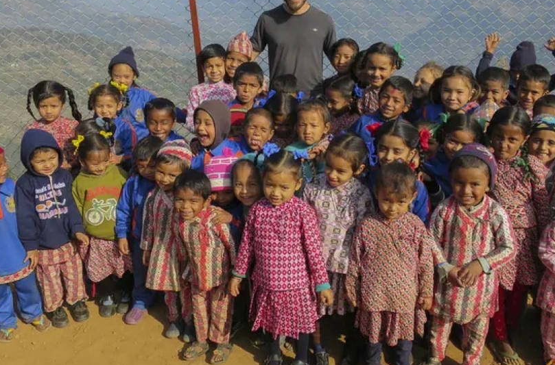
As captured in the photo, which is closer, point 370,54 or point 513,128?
point 513,128

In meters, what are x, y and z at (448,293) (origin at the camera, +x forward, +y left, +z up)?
(2.72, -0.93, -0.61)

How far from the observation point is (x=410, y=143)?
2727 millimetres

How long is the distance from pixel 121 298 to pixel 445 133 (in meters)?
2.59

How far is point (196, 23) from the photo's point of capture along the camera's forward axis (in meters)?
4.77

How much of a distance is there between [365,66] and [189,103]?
1415mm

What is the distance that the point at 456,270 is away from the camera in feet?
8.51

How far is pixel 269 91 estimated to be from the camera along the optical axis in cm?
402

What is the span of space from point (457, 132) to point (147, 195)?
1.97m

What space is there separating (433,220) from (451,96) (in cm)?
93

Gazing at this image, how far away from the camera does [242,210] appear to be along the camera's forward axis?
3126 mm

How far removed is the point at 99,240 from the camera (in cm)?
358

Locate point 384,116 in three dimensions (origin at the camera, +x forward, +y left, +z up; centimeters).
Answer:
(318, -69, 43)

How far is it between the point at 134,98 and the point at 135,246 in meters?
1.34

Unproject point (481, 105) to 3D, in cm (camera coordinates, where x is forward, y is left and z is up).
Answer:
(334, -139, 53)

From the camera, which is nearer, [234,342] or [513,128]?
[513,128]

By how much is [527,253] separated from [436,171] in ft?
2.28

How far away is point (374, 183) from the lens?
8.65ft

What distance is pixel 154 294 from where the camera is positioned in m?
3.81

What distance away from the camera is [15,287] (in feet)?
11.7

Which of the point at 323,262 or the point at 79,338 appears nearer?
the point at 323,262
